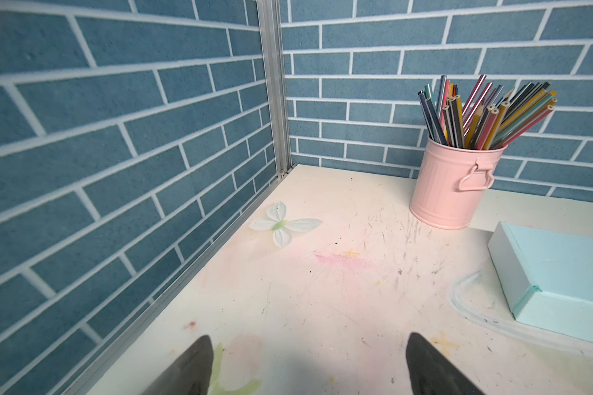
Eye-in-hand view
The Euclidean distance from the gripper fingertips to the box at (565, 276) is 11 in.
